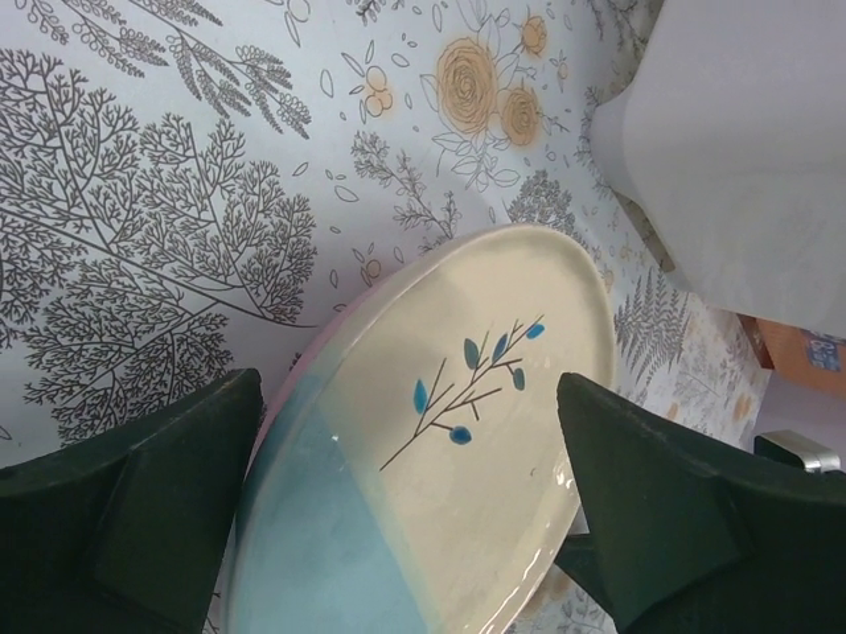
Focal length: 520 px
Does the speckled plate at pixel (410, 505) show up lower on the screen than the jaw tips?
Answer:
Yes.
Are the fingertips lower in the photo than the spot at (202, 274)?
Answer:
Yes.
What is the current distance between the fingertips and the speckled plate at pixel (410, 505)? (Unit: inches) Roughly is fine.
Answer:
2in in a straight line.
